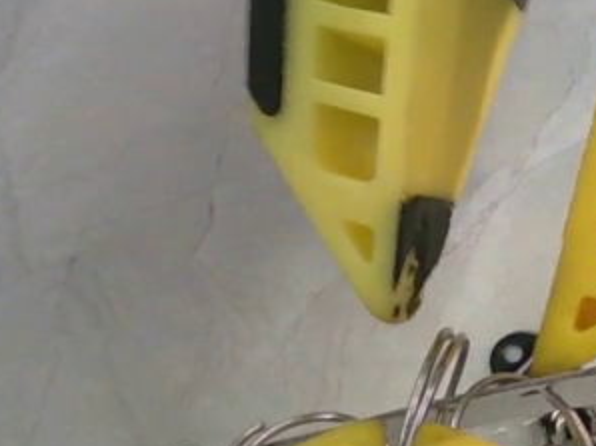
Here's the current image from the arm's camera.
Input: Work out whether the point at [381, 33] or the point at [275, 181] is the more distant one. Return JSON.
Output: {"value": "point at [275, 181]"}
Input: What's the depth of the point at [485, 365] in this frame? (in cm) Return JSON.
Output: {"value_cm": 25.0}
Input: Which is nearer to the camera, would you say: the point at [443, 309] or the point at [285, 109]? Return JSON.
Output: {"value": "point at [285, 109]"}
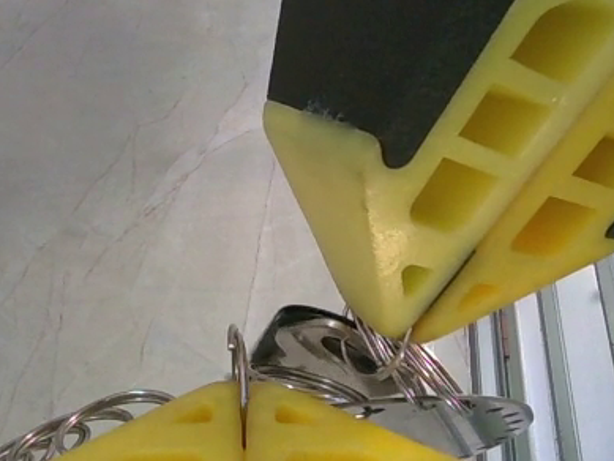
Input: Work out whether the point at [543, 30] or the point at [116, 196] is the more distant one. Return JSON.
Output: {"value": "point at [116, 196]"}
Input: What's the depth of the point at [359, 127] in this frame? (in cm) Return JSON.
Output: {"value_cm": 7.7}
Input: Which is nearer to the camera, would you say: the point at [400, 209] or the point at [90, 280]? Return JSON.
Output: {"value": "point at [400, 209]"}
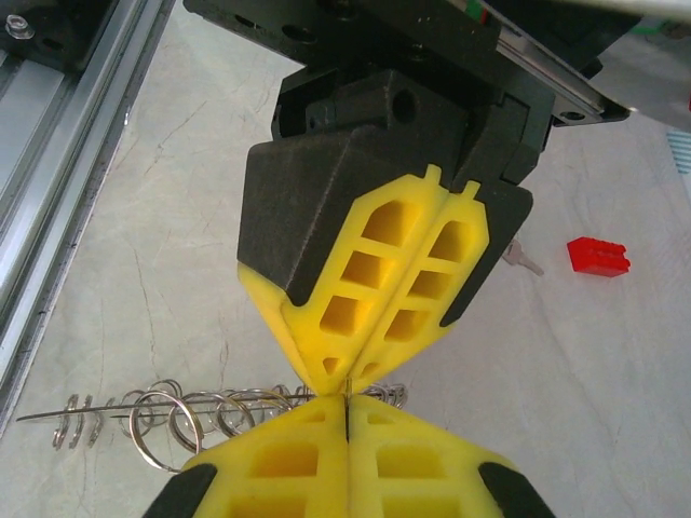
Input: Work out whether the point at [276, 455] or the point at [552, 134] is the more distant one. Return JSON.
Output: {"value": "point at [552, 134]"}
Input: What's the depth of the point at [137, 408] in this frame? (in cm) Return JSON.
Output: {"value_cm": 21.8}
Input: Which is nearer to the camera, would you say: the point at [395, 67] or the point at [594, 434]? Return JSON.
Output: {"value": "point at [395, 67]"}
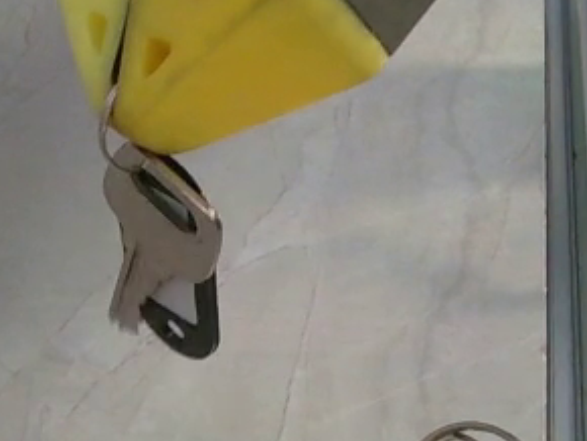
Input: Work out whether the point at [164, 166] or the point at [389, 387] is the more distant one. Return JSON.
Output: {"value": "point at [389, 387]"}
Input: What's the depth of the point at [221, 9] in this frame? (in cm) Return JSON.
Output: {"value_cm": 10.3}
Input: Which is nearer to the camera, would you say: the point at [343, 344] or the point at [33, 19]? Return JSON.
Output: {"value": "point at [343, 344]"}
